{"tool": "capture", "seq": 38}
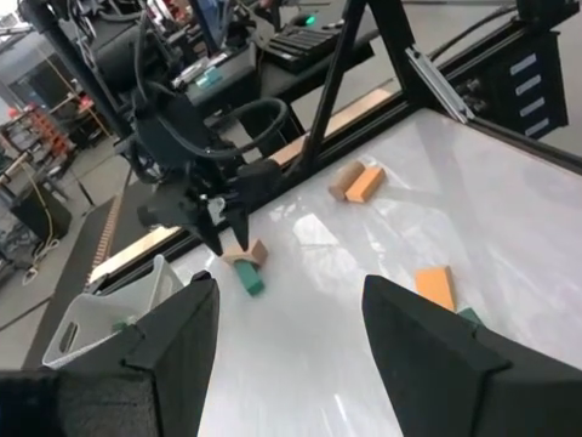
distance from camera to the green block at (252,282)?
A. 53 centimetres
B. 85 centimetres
A.
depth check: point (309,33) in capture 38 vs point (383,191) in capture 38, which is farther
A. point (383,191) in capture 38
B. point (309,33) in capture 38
B.
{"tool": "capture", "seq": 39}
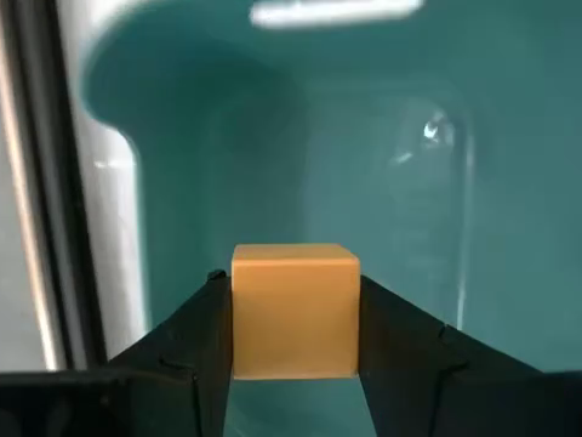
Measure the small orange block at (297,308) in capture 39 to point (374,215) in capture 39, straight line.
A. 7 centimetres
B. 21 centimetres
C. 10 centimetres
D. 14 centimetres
C.
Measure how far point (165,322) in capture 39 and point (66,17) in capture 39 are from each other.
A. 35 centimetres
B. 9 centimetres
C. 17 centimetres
C.
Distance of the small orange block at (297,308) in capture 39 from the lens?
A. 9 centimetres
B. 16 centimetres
A.
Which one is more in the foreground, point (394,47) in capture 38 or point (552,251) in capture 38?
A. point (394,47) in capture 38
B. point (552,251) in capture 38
B.
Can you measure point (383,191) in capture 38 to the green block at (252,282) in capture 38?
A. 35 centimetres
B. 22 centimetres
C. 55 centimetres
B.
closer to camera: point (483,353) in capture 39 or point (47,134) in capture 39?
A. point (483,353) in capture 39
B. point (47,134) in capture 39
A.
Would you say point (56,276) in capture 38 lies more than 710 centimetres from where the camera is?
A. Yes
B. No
B.
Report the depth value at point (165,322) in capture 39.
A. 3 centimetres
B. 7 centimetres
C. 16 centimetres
B.
